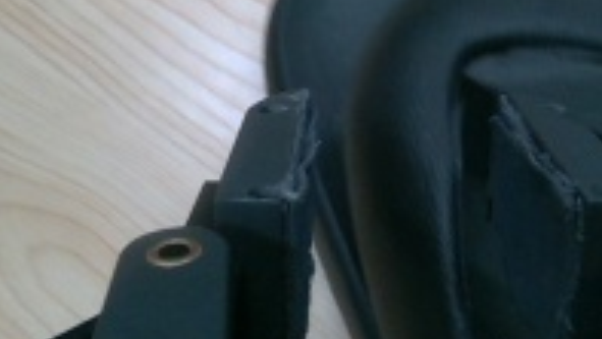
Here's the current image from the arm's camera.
Prompt: The spot at pixel <71, 138>: less than 30 centimetres from camera?
Response: yep

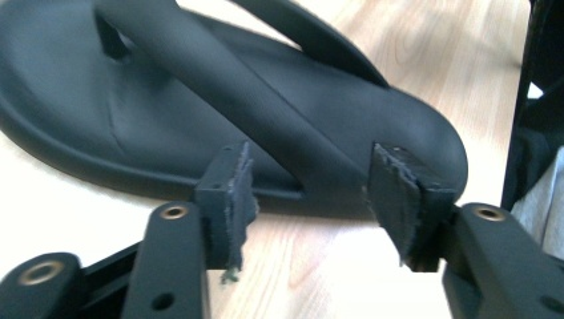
Prompt: The spot at pixel <398, 61>: less than 10 centimetres from camera?
Response: nope

